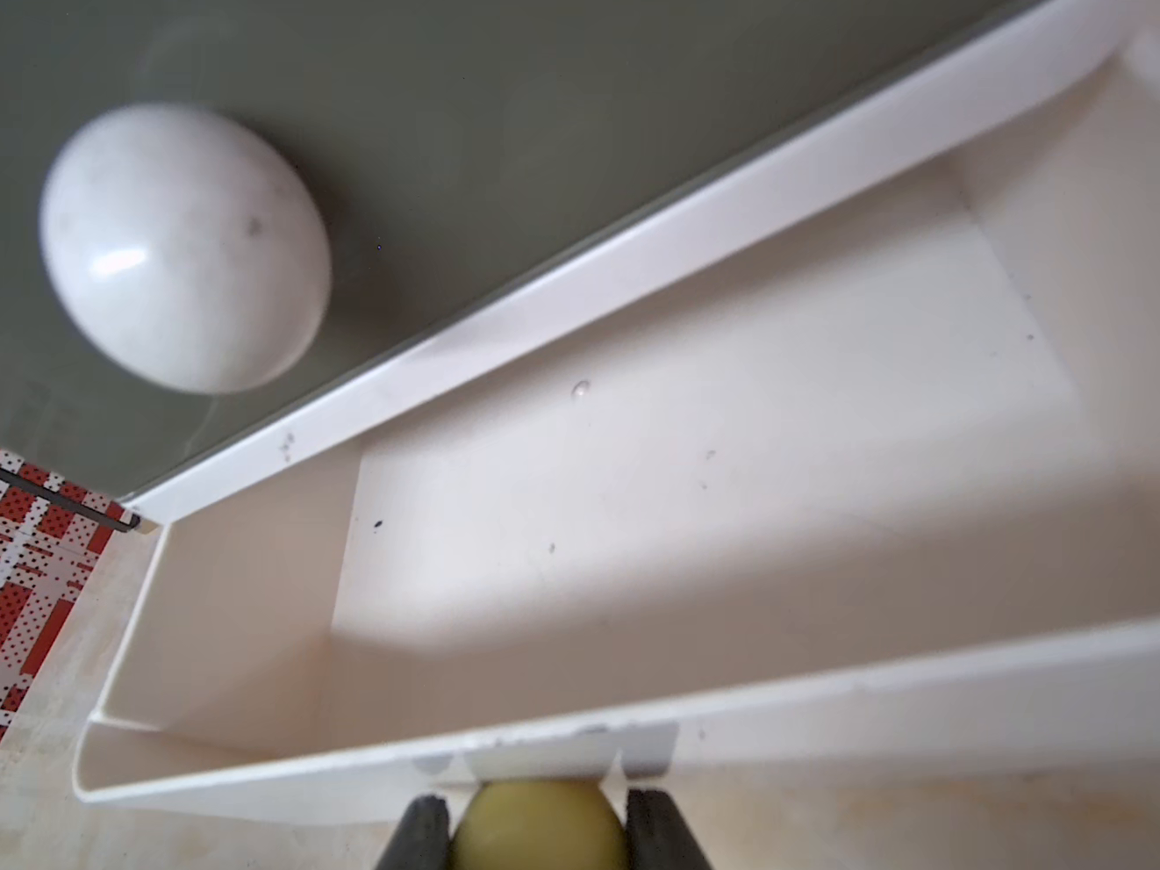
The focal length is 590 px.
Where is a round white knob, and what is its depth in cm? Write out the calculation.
Pixel: (186, 248)
Edges: (123, 365), (246, 130)
Size in pixels = sqrt((246 - 123)^2 + (365 - 130)^2) = 265 px
Physical size: about 2.9 cm
Depth = focal length * physical size / size in pixels = 590 * 2.9 / 265 = 6.5 cm
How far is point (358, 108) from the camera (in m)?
0.070
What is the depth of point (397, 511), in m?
0.182
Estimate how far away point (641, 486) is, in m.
0.137
